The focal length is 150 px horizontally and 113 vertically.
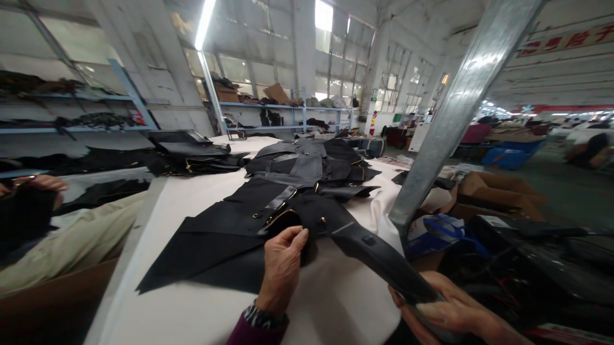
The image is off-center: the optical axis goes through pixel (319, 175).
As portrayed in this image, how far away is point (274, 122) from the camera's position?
155.17 inches

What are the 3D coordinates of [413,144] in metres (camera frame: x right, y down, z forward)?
(0.231, -0.101, 0.368)

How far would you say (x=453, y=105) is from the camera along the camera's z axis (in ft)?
0.868

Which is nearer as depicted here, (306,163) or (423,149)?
(423,149)

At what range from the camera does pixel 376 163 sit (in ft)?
3.281

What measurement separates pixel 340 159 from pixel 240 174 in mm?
592

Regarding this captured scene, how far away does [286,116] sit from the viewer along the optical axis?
156.30 inches

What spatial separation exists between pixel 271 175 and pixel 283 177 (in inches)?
2.80

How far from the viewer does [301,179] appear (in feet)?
2.100

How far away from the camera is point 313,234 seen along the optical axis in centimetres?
26.4

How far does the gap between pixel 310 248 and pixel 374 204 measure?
267 mm

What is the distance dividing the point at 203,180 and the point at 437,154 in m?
0.973

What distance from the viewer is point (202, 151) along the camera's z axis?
92.4 cm

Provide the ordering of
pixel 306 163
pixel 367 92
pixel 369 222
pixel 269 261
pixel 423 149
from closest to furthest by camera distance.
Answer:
pixel 269 261 < pixel 423 149 < pixel 369 222 < pixel 306 163 < pixel 367 92

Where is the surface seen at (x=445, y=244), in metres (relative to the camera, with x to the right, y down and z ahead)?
(0.574, 0.420, 0.682)

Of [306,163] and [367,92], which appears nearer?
[306,163]

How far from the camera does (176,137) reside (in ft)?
2.985

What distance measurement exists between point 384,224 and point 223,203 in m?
0.548

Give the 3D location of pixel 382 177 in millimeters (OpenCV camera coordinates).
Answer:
(325, 12, 777)

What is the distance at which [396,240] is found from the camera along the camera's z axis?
41.0 cm

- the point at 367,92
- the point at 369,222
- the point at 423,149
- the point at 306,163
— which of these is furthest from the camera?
the point at 367,92

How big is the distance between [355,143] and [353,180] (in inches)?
63.58

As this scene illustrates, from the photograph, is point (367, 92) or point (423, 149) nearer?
point (423, 149)
